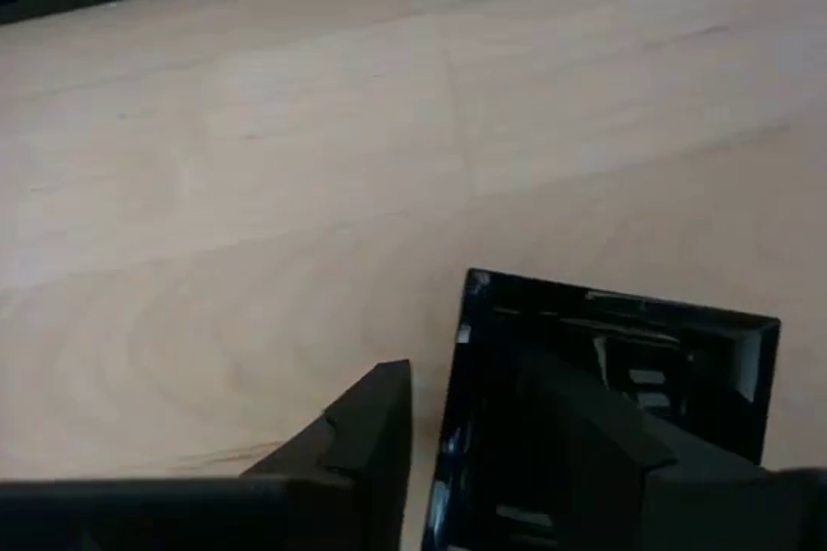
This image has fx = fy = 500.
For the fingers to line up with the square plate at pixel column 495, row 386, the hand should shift 0.2 in to the right.
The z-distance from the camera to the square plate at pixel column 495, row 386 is 3.6 in.
